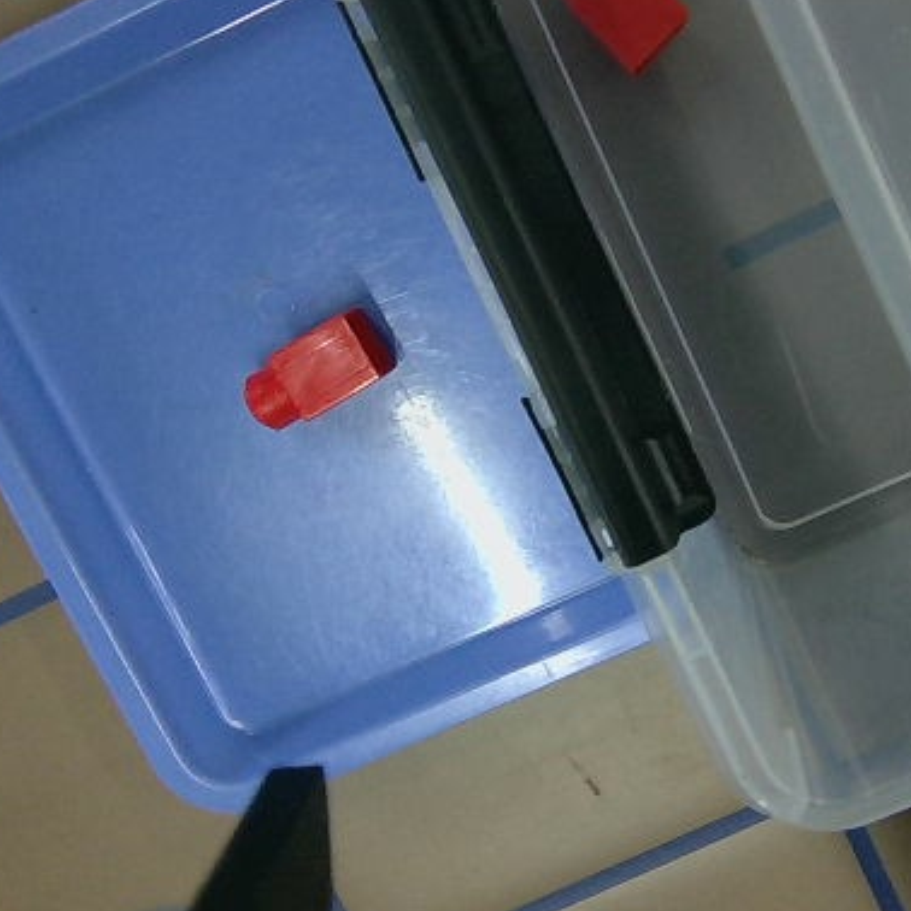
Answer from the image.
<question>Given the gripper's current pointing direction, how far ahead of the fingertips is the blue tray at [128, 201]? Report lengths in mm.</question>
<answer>326 millimeters.</answer>
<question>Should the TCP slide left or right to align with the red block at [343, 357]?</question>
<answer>Left.</answer>
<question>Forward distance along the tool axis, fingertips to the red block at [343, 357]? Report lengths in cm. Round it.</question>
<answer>30 centimeters.</answer>
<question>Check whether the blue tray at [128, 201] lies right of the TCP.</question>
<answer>No.</answer>
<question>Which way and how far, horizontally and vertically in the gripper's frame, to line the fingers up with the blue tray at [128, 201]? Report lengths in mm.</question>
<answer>208 millimeters to the left, then 98 millimeters up.</answer>
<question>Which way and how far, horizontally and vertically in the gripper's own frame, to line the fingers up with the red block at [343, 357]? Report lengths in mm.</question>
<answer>112 millimeters to the left, then 33 millimeters up.</answer>
